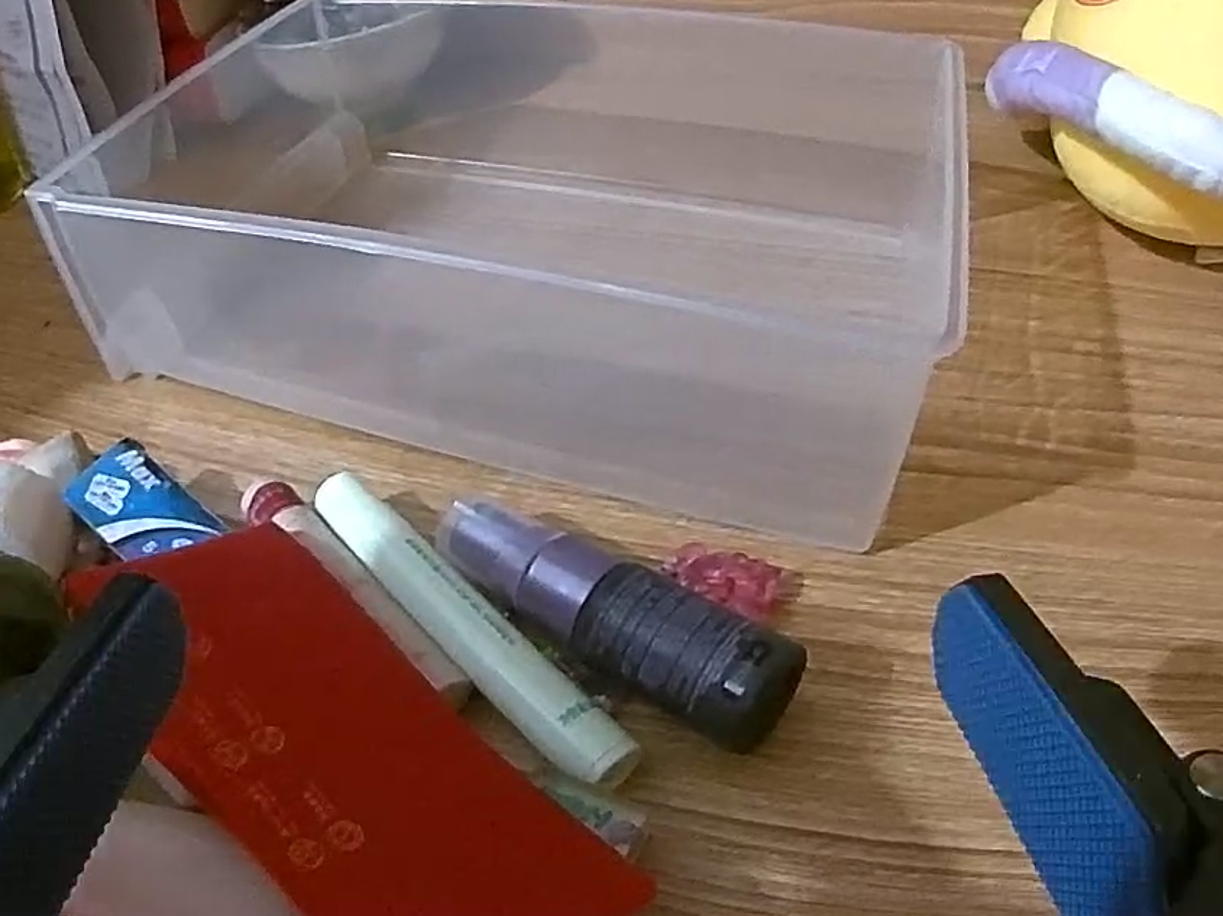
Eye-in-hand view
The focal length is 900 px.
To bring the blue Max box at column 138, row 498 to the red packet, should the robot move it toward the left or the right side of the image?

Right

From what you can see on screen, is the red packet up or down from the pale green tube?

Down

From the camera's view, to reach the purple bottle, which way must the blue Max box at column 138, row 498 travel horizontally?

Right

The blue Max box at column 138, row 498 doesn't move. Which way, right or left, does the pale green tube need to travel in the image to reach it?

Left

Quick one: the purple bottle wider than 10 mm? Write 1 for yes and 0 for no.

1

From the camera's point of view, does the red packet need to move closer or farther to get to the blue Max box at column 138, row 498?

Farther

